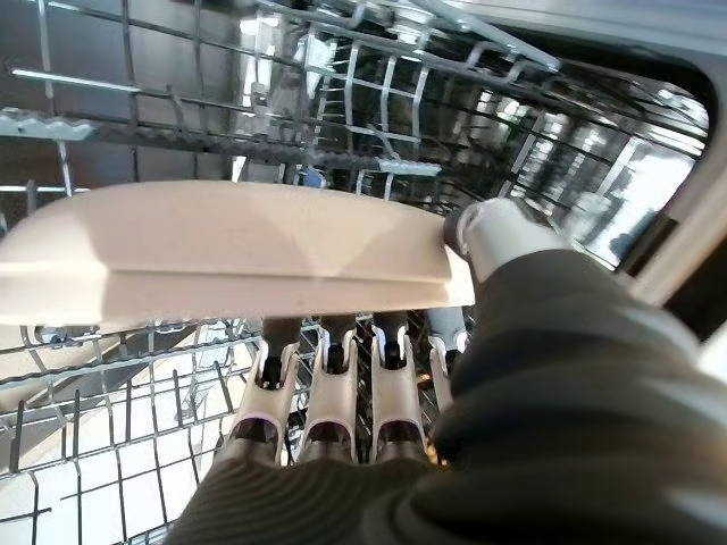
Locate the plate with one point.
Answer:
[227,251]

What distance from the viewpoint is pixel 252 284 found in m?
0.104
